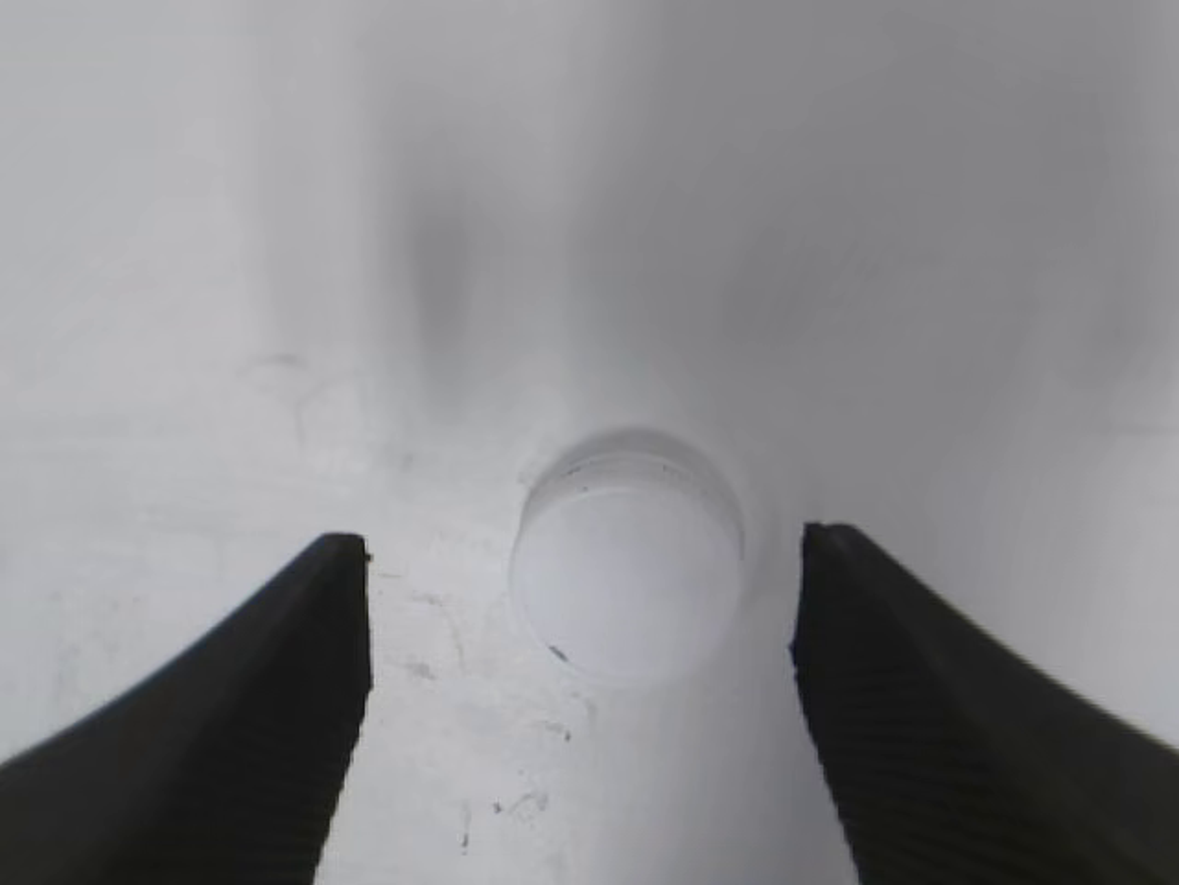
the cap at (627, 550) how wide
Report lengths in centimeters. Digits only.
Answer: 3.9
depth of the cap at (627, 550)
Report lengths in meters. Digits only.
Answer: 0.156
